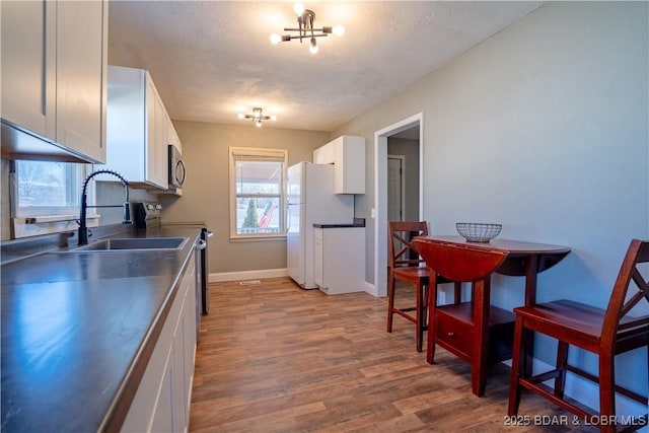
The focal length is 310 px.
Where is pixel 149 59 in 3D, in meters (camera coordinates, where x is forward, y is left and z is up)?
(2.73, 1.53, 1.38)

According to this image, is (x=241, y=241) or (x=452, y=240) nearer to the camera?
(x=452, y=240)

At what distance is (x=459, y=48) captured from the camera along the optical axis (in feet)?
8.46

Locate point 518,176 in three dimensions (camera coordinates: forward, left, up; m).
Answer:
(2.20, -1.37, 0.28)

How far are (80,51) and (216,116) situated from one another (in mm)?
3406

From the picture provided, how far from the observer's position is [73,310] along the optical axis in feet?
2.25

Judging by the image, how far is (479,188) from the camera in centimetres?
252

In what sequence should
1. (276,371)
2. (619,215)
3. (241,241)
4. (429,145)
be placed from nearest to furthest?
(619,215), (276,371), (429,145), (241,241)

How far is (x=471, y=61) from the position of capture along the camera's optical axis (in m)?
2.60

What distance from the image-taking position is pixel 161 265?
3.91 feet

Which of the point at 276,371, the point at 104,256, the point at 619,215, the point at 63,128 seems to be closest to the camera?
the point at 63,128

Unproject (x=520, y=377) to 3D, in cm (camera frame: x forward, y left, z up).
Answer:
(176, -111, -91)

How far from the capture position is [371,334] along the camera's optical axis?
281cm

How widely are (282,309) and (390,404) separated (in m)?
1.87

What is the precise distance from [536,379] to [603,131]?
1.42 metres

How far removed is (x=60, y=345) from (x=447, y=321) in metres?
2.17

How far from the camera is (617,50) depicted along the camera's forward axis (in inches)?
66.2

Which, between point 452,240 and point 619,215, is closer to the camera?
point 619,215

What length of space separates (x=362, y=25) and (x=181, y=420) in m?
2.55

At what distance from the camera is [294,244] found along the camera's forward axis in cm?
461

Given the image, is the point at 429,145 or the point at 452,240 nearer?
the point at 452,240

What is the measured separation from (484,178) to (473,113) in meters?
0.57

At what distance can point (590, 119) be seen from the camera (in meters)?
1.79
